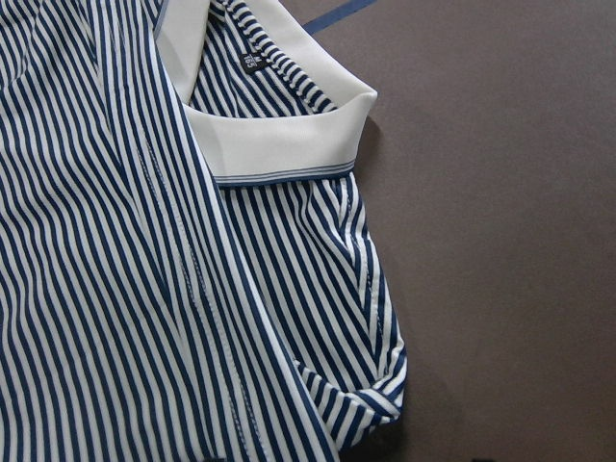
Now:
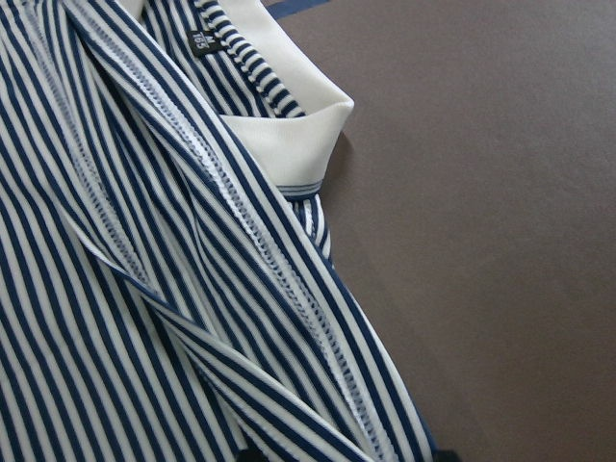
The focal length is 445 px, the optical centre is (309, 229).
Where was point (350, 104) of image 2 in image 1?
[373, 94]
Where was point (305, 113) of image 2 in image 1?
[337, 106]
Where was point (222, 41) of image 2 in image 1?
[267, 59]
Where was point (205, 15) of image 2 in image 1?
[252, 40]
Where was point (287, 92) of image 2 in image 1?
[321, 92]
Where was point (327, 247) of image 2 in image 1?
[362, 217]
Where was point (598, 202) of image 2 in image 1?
out of view
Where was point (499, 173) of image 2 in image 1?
[516, 138]
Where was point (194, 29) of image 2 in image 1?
[245, 52]
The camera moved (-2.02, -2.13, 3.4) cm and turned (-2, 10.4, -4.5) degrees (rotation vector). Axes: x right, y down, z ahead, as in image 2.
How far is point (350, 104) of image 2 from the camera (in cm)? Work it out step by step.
Match in image 1: (373, 94)
Lens distortion: small
With the camera's turn undone = (373, 94) rotated by (2, -10.4, 4.5) degrees = (303, 81)
Shift in x = 303 - 350 = -47 px
Pixels from centre = 303 - 309 = -6 px
Depth = (focal length × move right - pixels from centre × move ahead) / shift = (445 × (-2.02) - (-6) × 3.4) / (-47) = (-898.9 - (-20.4)) / (-47) = -878.5 / (-47) = 18.7 cm
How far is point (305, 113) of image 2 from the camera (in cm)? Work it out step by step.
Match in image 1: (337, 106)
Lens distortion: small
With the camera's turn undone = (337, 106) rotated by (2, -10.4, 4.5) degrees = (266, 88)
Shift in x = 266 - 305 = -39 px
Pixels from centre = 266 - 309 = -43 px
Depth = (focal length × move right - pixels from centre × move ahead) / shift = (445 × (-2.02) - (-43) × 3.4) / (-39) = (-898.9 - (-146.2)) / (-39) = -752.7 / (-39) = 19.3 cm
